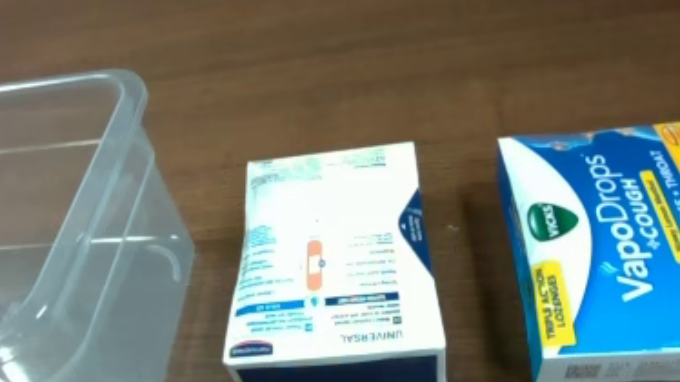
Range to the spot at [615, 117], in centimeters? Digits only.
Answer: 31.9
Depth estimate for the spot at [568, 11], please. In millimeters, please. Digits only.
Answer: 395
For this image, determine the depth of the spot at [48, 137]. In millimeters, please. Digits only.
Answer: 260
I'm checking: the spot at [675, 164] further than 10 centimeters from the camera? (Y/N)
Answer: Y
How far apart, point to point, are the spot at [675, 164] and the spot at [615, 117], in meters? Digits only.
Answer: 0.078
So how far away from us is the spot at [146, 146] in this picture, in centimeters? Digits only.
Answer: 24.3
